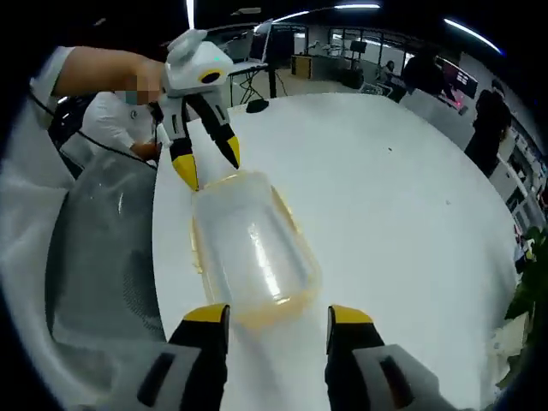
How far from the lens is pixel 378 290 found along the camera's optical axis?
0.666 feet

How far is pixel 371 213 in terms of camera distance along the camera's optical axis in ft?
0.912

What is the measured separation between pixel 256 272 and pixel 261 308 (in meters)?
0.049

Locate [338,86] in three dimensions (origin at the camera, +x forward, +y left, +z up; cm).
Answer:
(341.3, -157.5, 325.9)

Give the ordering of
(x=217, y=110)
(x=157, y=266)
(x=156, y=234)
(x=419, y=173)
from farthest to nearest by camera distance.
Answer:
(x=419, y=173)
(x=156, y=234)
(x=157, y=266)
(x=217, y=110)

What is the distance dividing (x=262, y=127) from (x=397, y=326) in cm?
54.8

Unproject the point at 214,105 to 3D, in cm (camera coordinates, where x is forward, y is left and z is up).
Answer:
(20.8, 8.6, 15.8)

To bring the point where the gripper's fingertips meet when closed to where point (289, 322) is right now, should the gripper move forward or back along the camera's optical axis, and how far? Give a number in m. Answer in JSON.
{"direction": "forward", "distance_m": 0.064}

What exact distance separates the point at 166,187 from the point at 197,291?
254mm

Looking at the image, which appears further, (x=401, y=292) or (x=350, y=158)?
(x=350, y=158)

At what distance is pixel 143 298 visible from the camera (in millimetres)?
208

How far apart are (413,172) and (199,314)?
0.493 metres

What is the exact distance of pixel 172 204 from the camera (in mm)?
317

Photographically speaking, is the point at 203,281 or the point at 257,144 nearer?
the point at 203,281

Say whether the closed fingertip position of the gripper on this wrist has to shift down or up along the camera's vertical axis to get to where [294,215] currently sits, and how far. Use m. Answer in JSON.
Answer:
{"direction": "up", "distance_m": 0.059}

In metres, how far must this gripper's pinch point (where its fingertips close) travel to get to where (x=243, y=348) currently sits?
0.124

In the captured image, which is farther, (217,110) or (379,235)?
(379,235)

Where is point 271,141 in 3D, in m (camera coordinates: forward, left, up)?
(0.420, 0.011, 0.189)

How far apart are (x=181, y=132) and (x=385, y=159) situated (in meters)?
0.434

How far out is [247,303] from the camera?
0.683 ft

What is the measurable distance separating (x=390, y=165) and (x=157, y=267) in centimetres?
52.1

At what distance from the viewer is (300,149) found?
1.292ft

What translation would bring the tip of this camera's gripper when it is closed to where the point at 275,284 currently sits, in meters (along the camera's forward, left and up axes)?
(0.094, 0.011, -0.031)

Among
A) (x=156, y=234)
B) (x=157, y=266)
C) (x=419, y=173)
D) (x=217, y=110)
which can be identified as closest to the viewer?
(x=217, y=110)

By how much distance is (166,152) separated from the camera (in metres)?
0.445

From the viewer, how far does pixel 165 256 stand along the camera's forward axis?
0.252m

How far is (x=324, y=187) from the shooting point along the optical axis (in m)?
0.318
